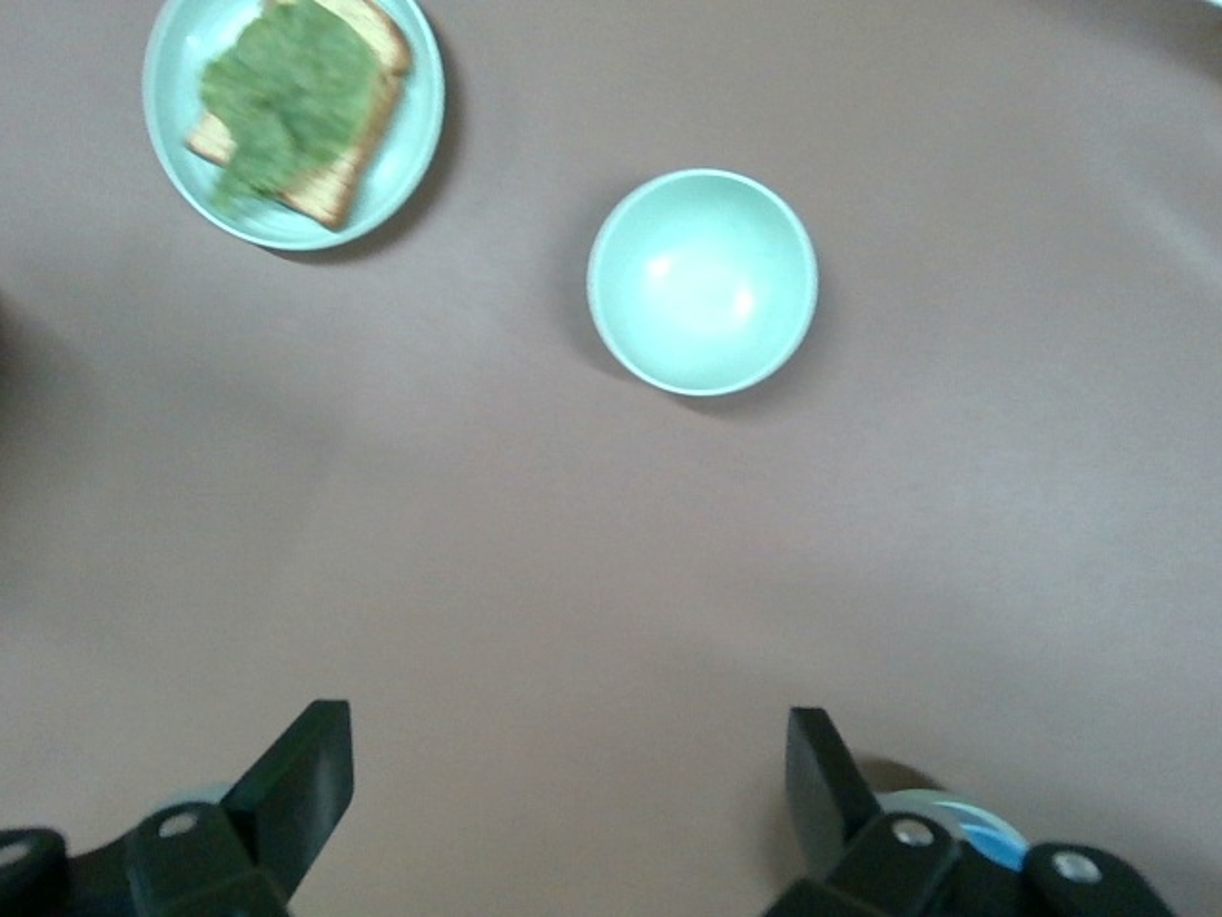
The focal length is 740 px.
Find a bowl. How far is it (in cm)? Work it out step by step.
Pixel: (701, 281)
Edge pixels: (589, 281), (816, 281)
Span in the image = 816 - 589 = 227 px
Actual span ~ 13.6 cm
Depth = focal length * actual span / span in the image = 740 * 13.6 / 227 = 44.3 cm
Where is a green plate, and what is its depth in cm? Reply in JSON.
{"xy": [193, 29], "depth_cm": 49.2}
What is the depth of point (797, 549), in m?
0.51
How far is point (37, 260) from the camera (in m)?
0.53
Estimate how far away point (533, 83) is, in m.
0.50
